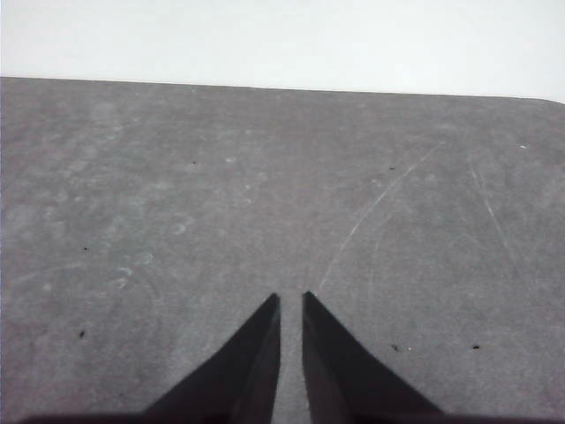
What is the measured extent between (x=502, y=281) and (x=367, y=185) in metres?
0.164

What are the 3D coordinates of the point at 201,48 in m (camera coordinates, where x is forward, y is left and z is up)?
(0.649, 0.142, 0.264)

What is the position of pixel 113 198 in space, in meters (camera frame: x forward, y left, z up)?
(0.377, 0.166, 0.012)

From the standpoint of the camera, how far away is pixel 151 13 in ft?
2.031

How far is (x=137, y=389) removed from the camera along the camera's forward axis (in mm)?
220

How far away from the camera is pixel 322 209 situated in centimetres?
38.2

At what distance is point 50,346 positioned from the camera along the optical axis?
0.239 meters

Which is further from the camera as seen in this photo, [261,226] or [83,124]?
[83,124]

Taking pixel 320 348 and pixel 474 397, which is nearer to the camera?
pixel 320 348

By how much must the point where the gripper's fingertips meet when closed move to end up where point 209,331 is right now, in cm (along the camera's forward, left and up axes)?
(13.2, 5.2, -4.8)

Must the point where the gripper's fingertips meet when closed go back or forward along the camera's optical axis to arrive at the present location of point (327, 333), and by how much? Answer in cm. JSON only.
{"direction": "back", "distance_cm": 2.9}

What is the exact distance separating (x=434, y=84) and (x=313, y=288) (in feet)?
1.760

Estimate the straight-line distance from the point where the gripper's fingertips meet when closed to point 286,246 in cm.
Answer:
21.0

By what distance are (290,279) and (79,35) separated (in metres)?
0.577

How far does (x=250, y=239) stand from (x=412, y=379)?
16.5cm

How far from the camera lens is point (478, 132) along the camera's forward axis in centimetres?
57.5

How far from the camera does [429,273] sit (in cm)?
31.5

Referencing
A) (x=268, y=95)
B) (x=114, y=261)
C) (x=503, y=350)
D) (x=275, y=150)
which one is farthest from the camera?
(x=268, y=95)

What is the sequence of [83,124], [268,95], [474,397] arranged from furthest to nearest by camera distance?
1. [268,95]
2. [83,124]
3. [474,397]

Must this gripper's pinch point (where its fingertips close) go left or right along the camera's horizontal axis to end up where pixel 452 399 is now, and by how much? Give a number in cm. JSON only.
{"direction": "right", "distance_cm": 9.1}

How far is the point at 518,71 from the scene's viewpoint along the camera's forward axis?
67.9 cm

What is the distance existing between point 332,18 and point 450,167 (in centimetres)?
31.9

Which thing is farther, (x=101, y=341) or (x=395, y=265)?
(x=395, y=265)

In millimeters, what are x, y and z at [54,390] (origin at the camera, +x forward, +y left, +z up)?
(216, 127, -98)

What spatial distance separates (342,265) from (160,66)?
0.518 meters

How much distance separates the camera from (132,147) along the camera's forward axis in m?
0.471

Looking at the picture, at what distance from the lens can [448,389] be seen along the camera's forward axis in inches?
9.10
